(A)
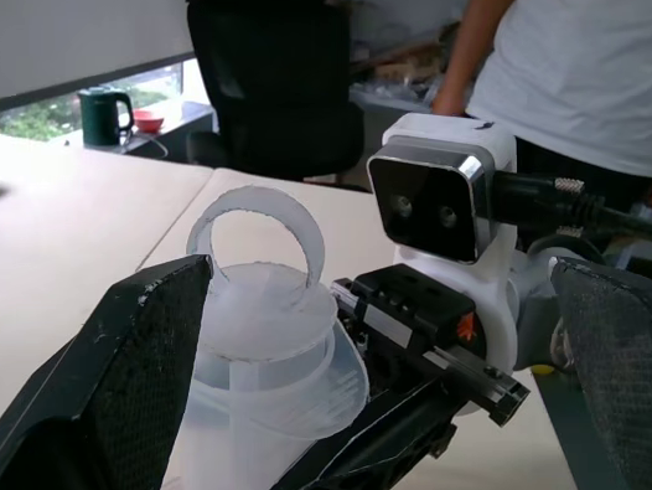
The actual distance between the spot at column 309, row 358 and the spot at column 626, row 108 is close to 96.8 cm.
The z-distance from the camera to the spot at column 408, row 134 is 17.3 cm.
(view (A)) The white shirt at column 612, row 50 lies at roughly 83.4 cm from the camera.
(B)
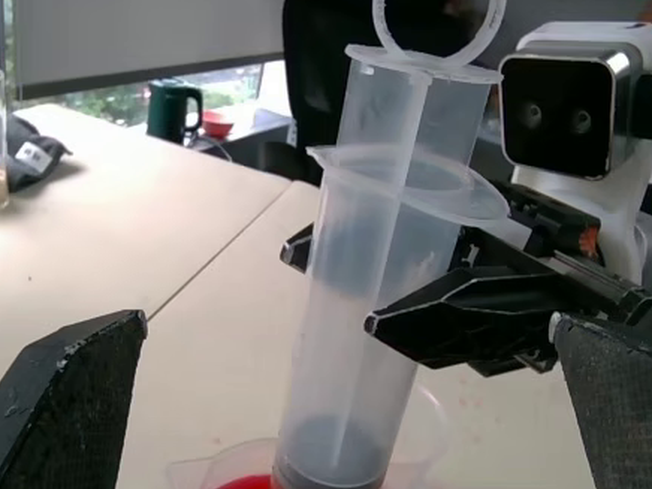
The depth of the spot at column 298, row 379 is 17.7 cm.
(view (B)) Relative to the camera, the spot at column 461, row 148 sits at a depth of 14.9 cm.
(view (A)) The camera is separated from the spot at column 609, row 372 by 7.9 cm.
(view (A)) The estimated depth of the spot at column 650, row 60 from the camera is 83.0 cm.
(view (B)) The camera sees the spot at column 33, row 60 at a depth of 96.6 cm.
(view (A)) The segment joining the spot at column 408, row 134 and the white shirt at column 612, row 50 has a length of 86.8 cm.
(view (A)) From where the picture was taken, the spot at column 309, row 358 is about 11.8 cm away.
